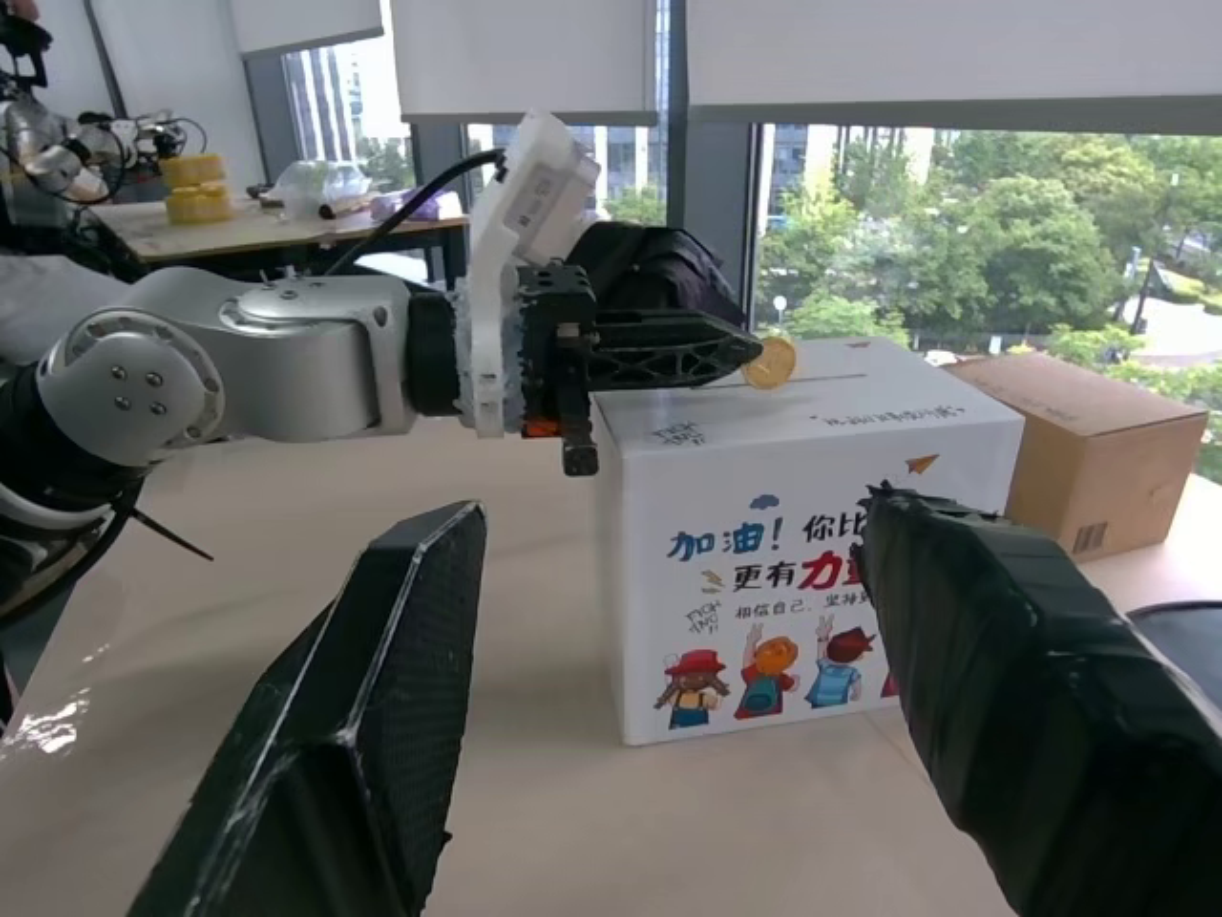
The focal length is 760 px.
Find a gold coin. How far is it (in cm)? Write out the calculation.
Position in the image: (770, 371)
Endpoints: (755, 387), (788, 342)
Apparent size = sqrt((788 - 755)^2 + (387 - 342)^2) = 56 px
True size: about 2.3 cm
Distance from the camera = focal length * true size / apparent size = 760 * 2.3 / 56 = 31.2 cm
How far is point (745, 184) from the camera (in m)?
1.141
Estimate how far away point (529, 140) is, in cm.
24.4
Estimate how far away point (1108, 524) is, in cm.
43.9
